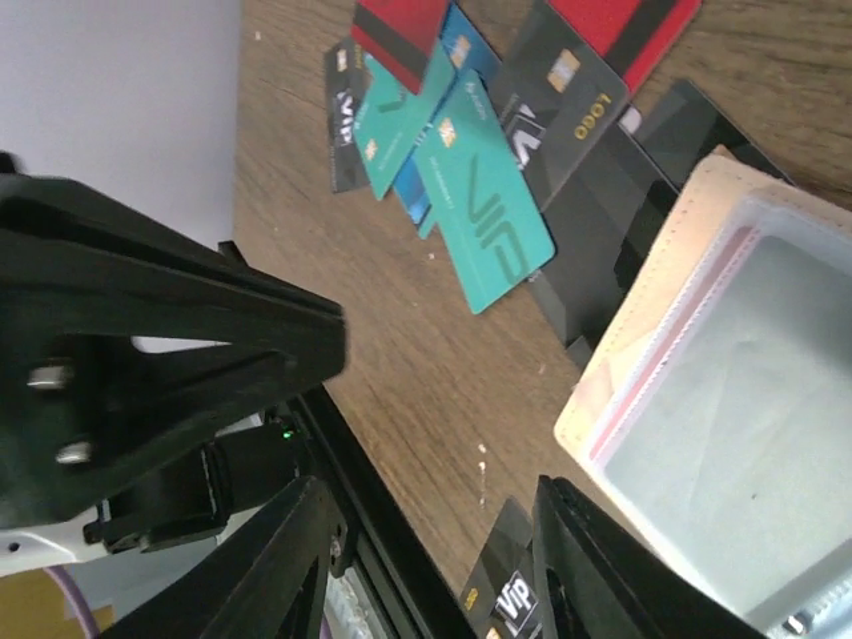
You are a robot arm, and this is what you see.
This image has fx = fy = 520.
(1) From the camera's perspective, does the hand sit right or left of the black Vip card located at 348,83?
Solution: right
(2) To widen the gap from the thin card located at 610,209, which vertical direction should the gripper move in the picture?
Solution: down
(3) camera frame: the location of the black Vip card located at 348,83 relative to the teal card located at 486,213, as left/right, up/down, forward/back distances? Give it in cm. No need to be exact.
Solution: left 7, up 9 and forward 9
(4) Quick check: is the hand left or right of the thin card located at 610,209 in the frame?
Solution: left
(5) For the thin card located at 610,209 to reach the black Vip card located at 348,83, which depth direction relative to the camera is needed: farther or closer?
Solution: farther
